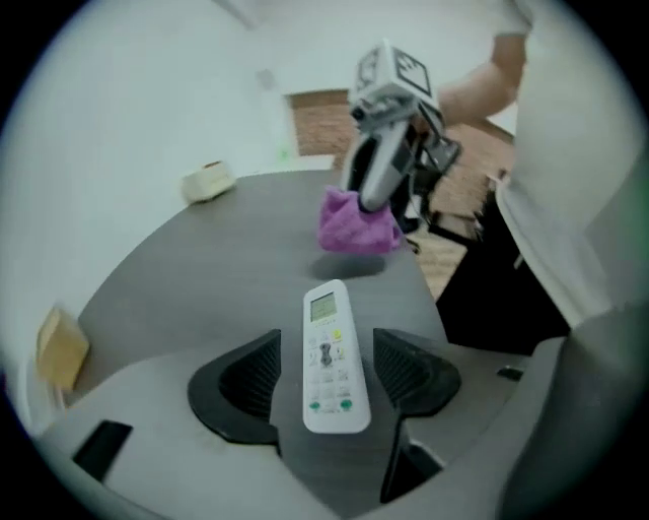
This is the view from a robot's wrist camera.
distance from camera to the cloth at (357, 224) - 16 cm
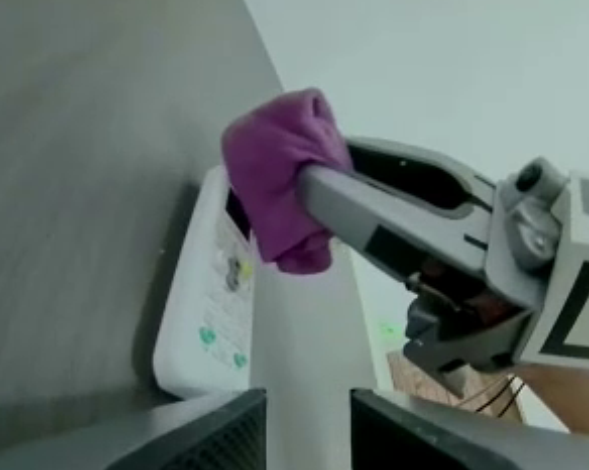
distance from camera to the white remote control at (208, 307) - 12 cm
